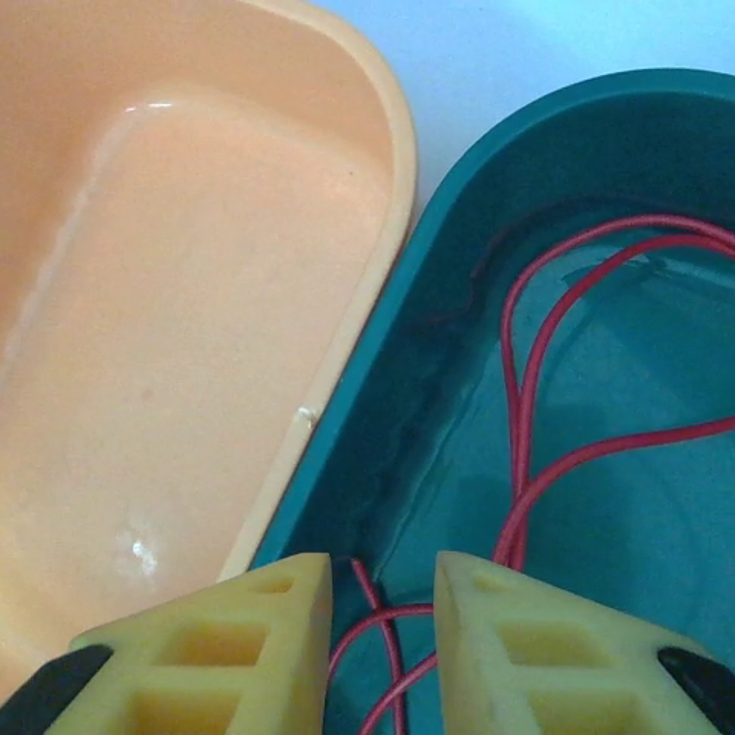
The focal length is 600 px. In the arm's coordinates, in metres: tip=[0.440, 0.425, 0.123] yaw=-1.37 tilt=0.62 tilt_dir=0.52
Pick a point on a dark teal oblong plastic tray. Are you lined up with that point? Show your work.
Dark teal oblong plastic tray: pixel (417, 276)
Where the gripper would land if lowered vertically: (449, 510)
Error right in the image: about -0.001 m
Error up in the image: about 0.058 m
Image right, in the arm's axes = (cos(yaw), sin(yaw)) = (cos(-1.37), sin(-1.37)) = (0.199, -0.980)
Image up, in the arm's axes = (-sin(yaw), cos(yaw)) = (0.980, 0.199)
Move = error right * image right + error up * image up = -0.001 * (0.199, -0.980) + 0.058 * (0.980, 0.199) = (0.057, 0.013) m
Goal = tip + move = (0.440, 0.425) + (0.057, 0.013) = (0.497, 0.438) m
Length of the move = sqrt(0.057^2 + 0.013^2) = 0.058 m
Lined up (within 0.02 m)? 0.058 >= 0.02, so no
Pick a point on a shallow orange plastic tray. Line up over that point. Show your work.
Shallow orange plastic tray: pixel (118, 307)
Where the gripper would land if lowered vertically: (449, 510)
Error right in the image: about -0.124 m
Error up in the image: about 0.070 m
Image right, in the arm's axes = (cos(yaw), sin(yaw)) = (cos(-1.37), sin(-1.37)) = (0.199, -0.980)
Image up, in the arm's axes = (-sin(yaw), cos(yaw)) = (0.980, 0.199)
Move = error right * image right + error up * image up = -0.124 * (0.199, -0.980) + 0.070 * (0.980, 0.199) = (0.044, 0.135) m
Goal = tip + move = (0.440, 0.425) + (0.044, 0.135) = (0.484, 0.560) m
Length of the move = sqrt(0.044^2 + 0.135^2) = 0.142 m
Lined up to begin with (within 0.02 m)? 0.142 >= 0.02, so no
